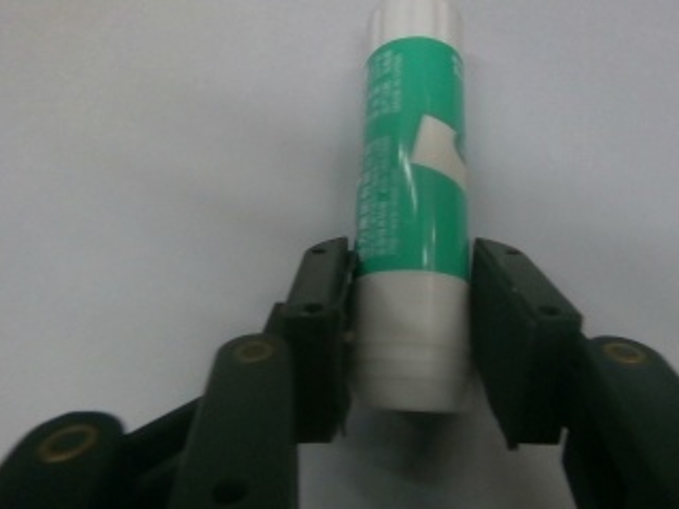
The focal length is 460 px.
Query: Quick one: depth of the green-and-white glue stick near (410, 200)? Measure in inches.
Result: It's 3.2 inches away.
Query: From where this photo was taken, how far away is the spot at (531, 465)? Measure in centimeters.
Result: Estimated at 9.9 centimeters.
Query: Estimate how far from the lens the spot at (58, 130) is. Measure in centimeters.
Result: The depth is 13.1 centimeters.
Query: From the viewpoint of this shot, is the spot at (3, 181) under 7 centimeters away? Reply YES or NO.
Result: NO
